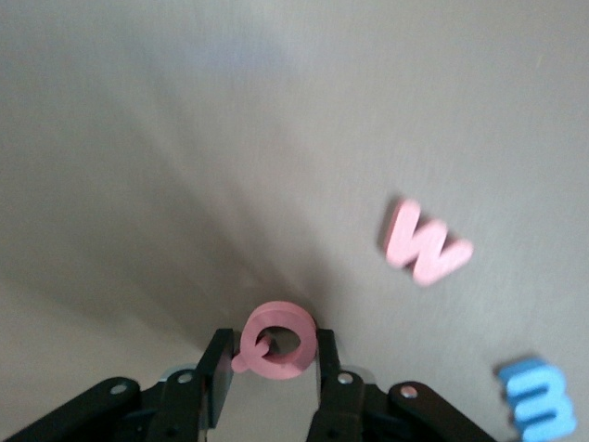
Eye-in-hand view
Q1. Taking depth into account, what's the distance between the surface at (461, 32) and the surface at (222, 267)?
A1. About 5.2 inches.

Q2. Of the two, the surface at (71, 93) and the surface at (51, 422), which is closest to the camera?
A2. The surface at (51, 422) is nearer.

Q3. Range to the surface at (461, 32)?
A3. Roughly 5.3 inches from the viewpoint.

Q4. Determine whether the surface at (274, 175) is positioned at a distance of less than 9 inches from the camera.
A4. yes

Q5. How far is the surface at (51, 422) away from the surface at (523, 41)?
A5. It comes to 7.8 inches.

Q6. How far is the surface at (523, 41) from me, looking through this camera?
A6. Maybe 5.3 inches.

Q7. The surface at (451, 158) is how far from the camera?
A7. It's roughly 5.7 inches from the lens.

